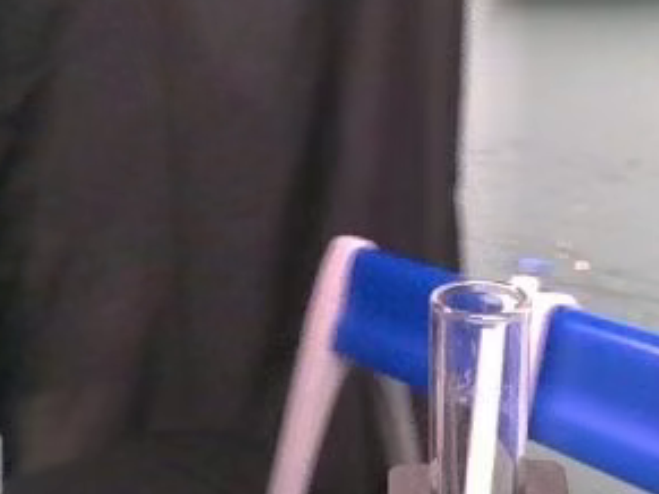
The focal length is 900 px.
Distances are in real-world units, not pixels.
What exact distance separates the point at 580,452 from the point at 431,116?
571mm

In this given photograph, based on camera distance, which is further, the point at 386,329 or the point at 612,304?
the point at 612,304

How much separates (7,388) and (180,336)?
0.167 metres

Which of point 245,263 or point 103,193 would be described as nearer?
point 103,193

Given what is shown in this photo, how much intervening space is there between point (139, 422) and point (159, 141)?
286mm

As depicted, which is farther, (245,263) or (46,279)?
(245,263)

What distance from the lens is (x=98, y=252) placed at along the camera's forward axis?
0.847 meters

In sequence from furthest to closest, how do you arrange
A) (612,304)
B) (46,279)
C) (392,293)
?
1. (612,304)
2. (46,279)
3. (392,293)

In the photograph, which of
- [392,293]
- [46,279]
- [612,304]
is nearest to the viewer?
[392,293]

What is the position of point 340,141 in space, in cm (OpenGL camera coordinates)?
(1.3, 11.0, -92.8)

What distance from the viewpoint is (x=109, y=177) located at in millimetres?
834

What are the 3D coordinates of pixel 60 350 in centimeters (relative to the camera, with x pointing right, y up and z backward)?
(-24.7, -9.4, -85.2)

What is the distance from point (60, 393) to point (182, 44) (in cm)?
34.5

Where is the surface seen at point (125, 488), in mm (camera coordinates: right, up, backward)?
(-180, -215, -824)

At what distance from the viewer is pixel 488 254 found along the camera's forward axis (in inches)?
39.73

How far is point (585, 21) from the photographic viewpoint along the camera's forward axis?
857 mm

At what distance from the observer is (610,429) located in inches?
16.34

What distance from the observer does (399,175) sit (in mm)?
954

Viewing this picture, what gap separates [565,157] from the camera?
904 mm

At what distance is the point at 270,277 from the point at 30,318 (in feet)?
0.776

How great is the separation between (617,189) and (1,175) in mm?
567

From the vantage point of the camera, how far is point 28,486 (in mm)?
828

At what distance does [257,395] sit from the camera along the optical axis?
0.967 m
